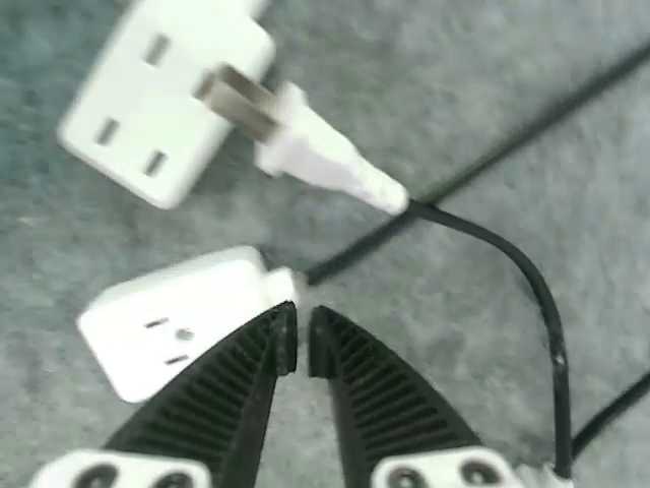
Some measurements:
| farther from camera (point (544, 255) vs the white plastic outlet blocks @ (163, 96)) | Point (544, 255) |
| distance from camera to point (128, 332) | 121 mm |
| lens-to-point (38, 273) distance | 134 mm |
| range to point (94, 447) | 155 mm |
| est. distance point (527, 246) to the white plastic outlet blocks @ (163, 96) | 113 mm |
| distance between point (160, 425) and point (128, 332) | 43 mm |
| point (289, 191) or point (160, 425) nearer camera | Point (160, 425) |
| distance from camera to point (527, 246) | 145 mm |
